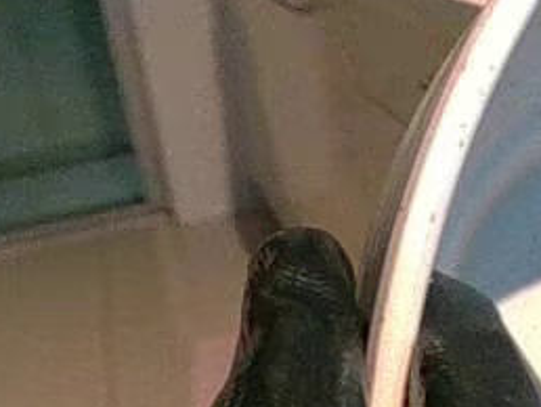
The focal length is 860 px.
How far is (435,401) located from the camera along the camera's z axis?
0.225ft

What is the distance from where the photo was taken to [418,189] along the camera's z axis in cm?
7.6

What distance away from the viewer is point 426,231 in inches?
2.99

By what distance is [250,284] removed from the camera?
8.7cm

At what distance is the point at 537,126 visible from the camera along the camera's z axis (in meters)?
0.13

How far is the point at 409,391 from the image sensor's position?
2.85 inches

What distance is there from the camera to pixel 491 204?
0.424 feet

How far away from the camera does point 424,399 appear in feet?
0.23

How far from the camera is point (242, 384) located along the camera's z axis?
0.07 meters
